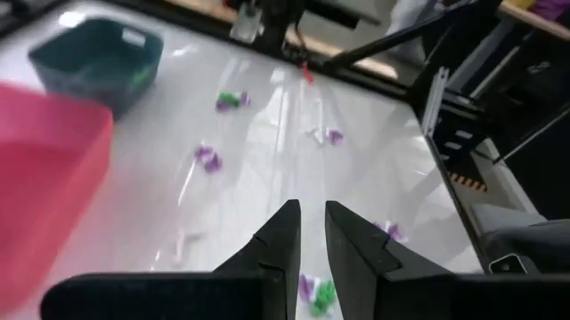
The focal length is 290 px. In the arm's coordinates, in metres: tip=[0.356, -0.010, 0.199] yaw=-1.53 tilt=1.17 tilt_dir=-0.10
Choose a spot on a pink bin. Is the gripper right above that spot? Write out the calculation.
Pink bin: pixel (56, 128)
Going straight down, the gripper lands: below the picture
Gap right in the picture ~ -0.208 m
Gap up in the picture ~ 0.172 m
Picture right, in the arm's axes = (cos(yaw), sin(yaw)) = (cos(-1.53), sin(-1.53)) = (0.041, -0.999)
Picture up, in the arm's axes = (-sin(yaw), cos(yaw)) = (0.999, 0.041)
Move = gap right * picture right + gap up * picture up = -0.208 * (0.041, -0.999) + 0.172 * (0.999, 0.041) = (0.163, 0.215) m
Target = tip + move = (0.356, -0.010) + (0.163, 0.215) = (0.519, 0.205) m
Distance to move = sqrt(0.163**2 + 0.215**2) = 0.270 m
Lined up (within 0.02 m)? 0.270 >= 0.02, so no
